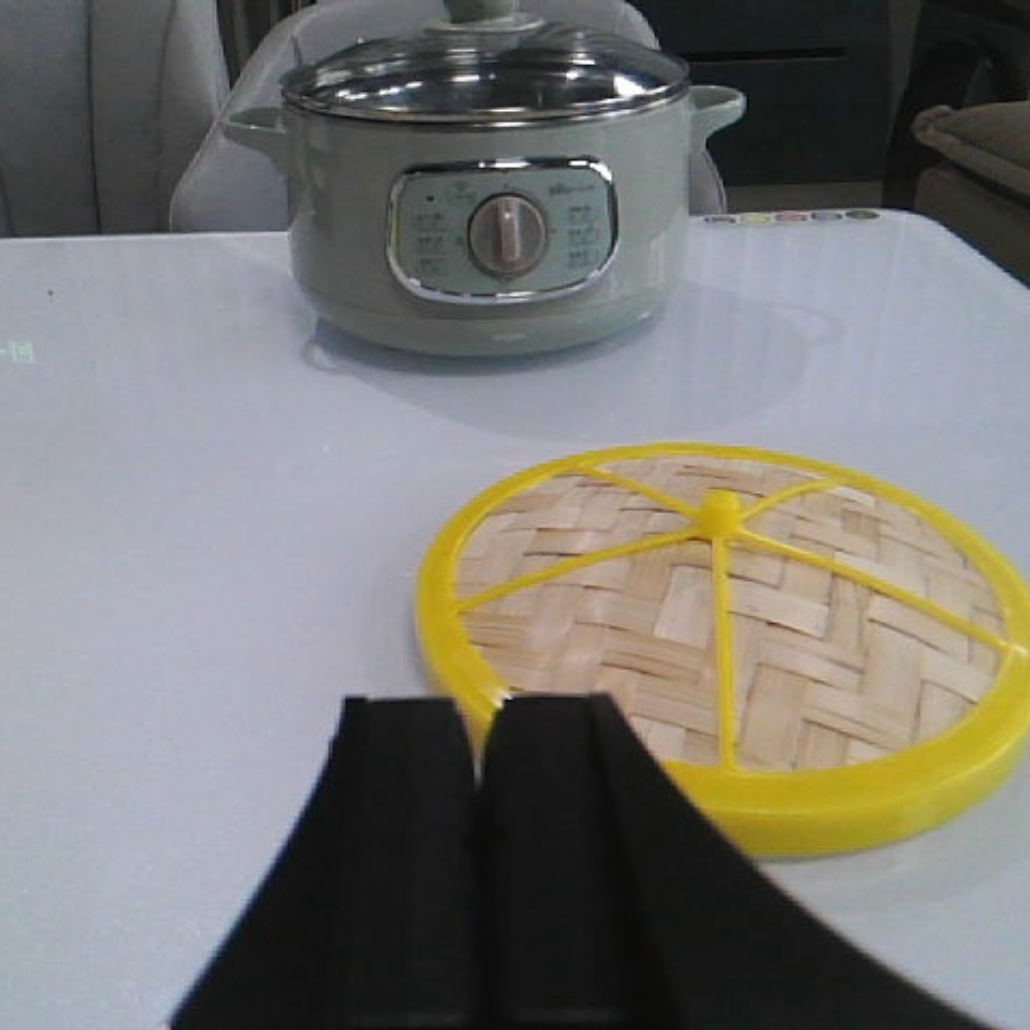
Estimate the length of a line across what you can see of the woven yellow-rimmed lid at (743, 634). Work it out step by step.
True span ≈ 21.8 cm
Edges: (460, 511), (1021, 755)
Apparent span = sqrt((1021 - 460)^2 + (755 - 511)^2) = 612 px
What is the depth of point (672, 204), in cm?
60.4
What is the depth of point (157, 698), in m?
0.375
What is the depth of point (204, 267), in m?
0.796
